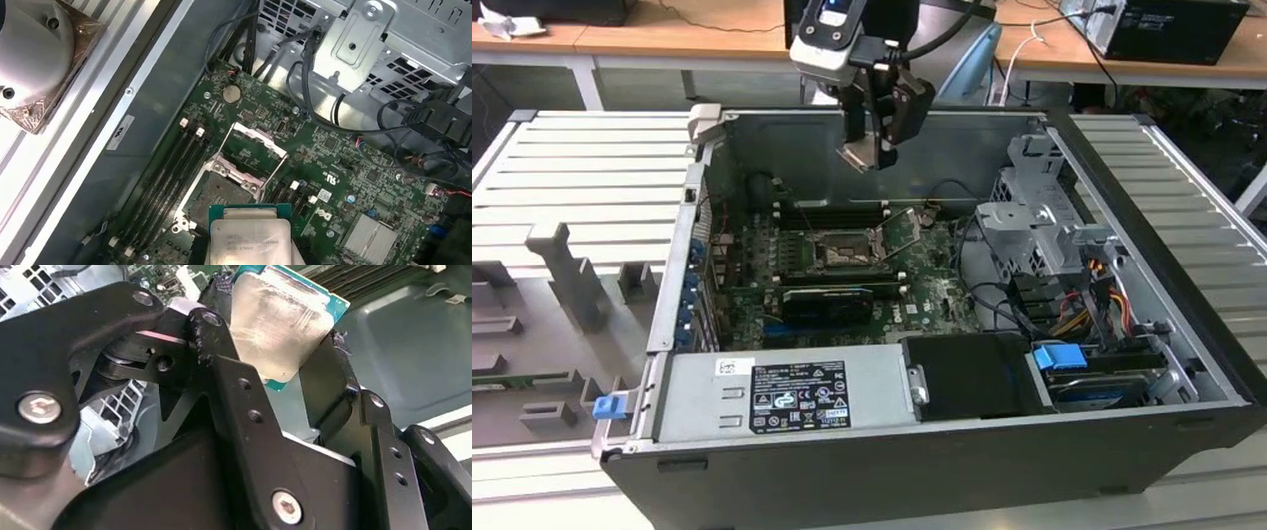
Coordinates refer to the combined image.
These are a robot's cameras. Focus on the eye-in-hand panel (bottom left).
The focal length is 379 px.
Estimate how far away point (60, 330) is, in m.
0.078
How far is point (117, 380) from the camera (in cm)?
9.9
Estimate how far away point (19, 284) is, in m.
0.298
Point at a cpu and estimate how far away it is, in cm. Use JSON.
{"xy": [274, 324], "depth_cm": 14.5}
